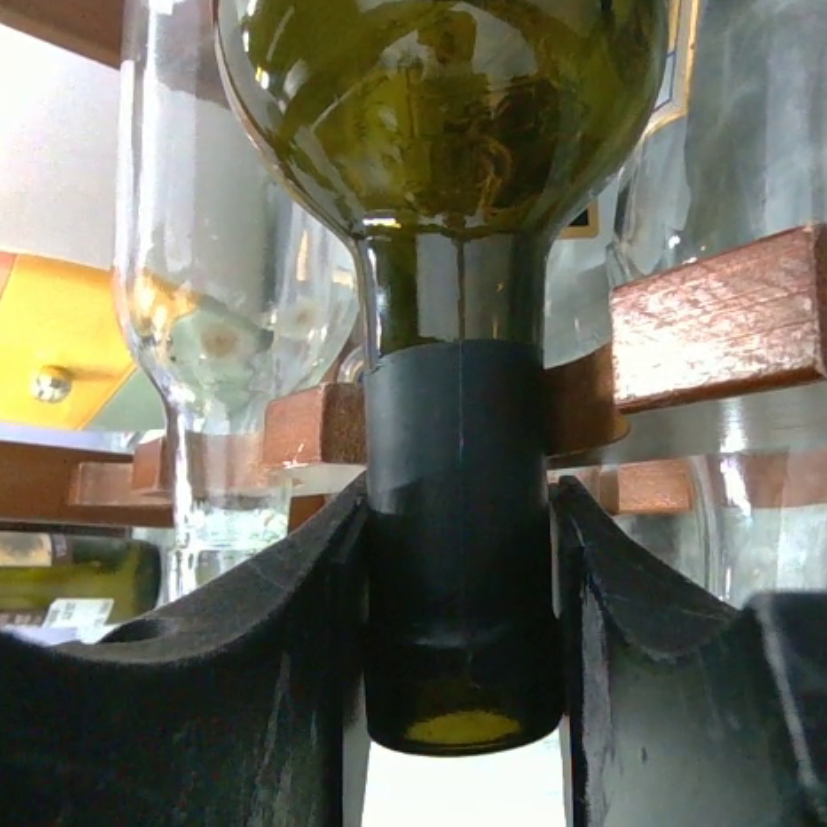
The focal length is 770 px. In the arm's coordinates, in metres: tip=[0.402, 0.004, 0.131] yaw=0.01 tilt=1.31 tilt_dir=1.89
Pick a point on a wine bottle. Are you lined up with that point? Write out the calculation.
Wine bottle: at (444, 94)
Where the gripper would land if lowered straight down: (797, 541)
Gap right in the picture ≈ 0.044 m, ignoring height (the point only appears left of the landing spot because of the viewpoint)
Gap up in the picture ≈ 0.044 m
Picture right, in the arm's axes = (cos(yaw), sin(yaw)) = (cos(0.01), sin(0.01)) = (1.000, 0.010)
Picture up, in the arm's axes = (-sin(yaw), cos(yaw)) = (-0.010, 1.000)
Move = gap right * picture right + gap up * picture up = 0.044 * (1.000, 0.010) + 0.044 * (-0.010, 1.000) = (0.044, 0.044) m
Target = tip + move = (0.402, 0.004) + (0.044, 0.044) = (0.446, 0.048) m
Distance to move = sqrt(0.044^2 + 0.044^2) = 0.062 m
Lined up (within 0.02 m)? 0.062 >= 0.02, so no
